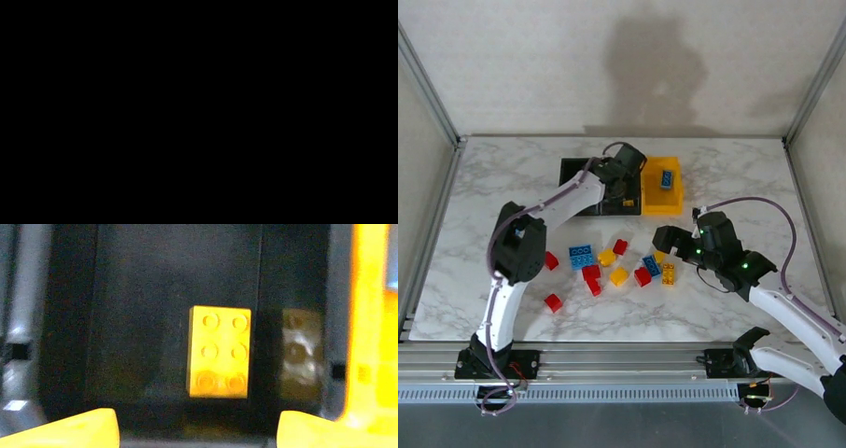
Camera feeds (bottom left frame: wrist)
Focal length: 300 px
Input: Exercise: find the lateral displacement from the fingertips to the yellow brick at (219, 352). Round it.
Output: right by 0.01 m
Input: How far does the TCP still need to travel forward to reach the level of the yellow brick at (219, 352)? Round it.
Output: approximately 0.07 m
